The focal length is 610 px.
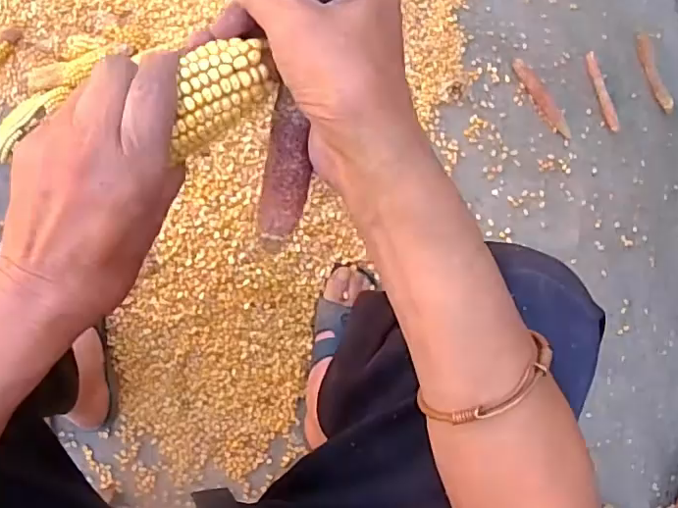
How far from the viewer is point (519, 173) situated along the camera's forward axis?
33.78 inches

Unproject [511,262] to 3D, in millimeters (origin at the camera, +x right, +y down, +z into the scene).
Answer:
(103, 3, 351)

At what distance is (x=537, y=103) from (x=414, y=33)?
0.683ft

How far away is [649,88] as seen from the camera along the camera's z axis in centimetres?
90.6

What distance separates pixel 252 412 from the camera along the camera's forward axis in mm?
767

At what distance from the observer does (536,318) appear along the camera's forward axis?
33.3 cm

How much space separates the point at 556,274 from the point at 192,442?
564 mm

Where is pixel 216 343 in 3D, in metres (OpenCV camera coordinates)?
(-0.154, 0.113, 0.750)

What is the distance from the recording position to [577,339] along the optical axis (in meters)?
0.34

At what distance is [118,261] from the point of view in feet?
0.83

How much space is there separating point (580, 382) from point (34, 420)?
381 mm

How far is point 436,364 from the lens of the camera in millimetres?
281

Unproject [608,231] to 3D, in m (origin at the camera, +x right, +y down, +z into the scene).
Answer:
(0.424, -0.044, 0.885)

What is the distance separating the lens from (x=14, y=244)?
24.7cm

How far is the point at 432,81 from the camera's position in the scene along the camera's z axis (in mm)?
832
